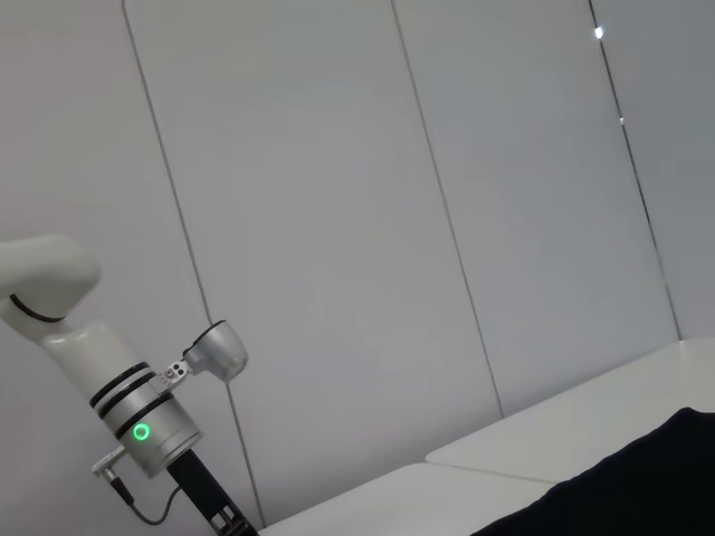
If you measured from the camera, would point (245, 307) or point (486, 389) be closer?
1: point (245, 307) 2: point (486, 389)
=> 1
Quick check: how far is point (518, 259) from the grey panelled wall at (391, 223)?
1: 4.1 in 2: 19.9 in 3: 9.0 in 4: 1.9 in
=> 3
Depth estimate for the grey panelled wall at (391, 223), please.
1: 80.1 in 2: 39.2 in
=> 2
depth from camera for point (600, 382)
1: 82.6 in 2: 41.4 in 3: 164.8 in
=> 2
What's the range from the camera to point (551, 195)?
1: 44.1 in 2: 20.6 in
=> 1
ok so point (616, 421) and point (556, 91), which one is further away from the camera in this shot
1: point (556, 91) 2: point (616, 421)
=> 1
